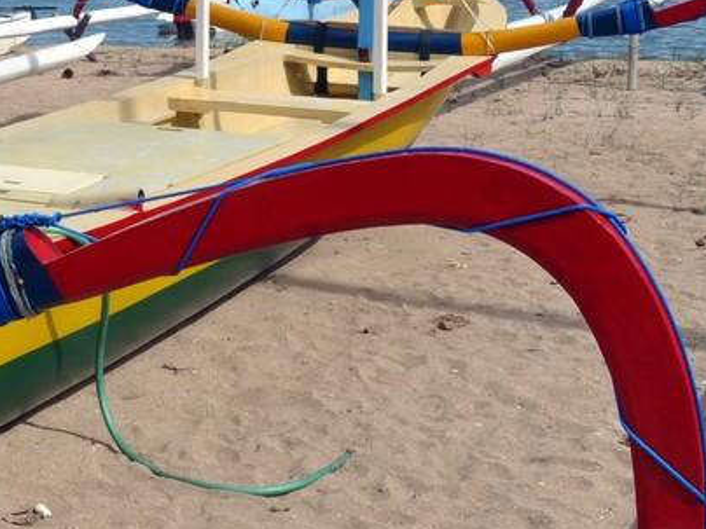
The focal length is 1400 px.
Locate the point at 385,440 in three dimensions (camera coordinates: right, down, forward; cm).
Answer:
(9, 52, 426)

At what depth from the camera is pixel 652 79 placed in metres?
11.9

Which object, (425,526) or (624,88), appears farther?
(624,88)

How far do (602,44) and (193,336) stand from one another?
1597cm

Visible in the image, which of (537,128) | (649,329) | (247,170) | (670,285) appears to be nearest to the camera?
(649,329)

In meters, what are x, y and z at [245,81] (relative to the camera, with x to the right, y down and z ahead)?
(-0.54, -0.93, 7.05)

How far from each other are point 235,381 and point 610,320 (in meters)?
2.66

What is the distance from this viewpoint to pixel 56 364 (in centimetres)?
400

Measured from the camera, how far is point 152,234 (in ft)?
7.41

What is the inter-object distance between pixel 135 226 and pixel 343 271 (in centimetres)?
378

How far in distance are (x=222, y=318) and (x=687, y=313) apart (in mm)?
1745

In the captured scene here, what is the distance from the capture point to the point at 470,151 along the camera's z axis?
2183mm

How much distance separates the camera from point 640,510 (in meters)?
2.21

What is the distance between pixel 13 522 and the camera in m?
3.55

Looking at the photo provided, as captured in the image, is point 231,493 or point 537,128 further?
point 537,128

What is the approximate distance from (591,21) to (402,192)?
15.3ft

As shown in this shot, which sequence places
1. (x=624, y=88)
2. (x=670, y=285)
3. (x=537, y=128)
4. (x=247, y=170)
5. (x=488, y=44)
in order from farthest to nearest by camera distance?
(x=624, y=88) → (x=537, y=128) → (x=488, y=44) → (x=670, y=285) → (x=247, y=170)

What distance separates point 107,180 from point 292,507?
1375 millimetres

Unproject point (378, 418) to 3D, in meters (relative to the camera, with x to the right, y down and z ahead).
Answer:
(0.07, 0.47, 4.42)

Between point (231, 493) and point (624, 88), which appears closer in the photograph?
point (231, 493)

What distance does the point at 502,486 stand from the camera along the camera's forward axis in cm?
398

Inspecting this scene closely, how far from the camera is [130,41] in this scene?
18244 mm

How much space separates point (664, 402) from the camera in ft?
7.01
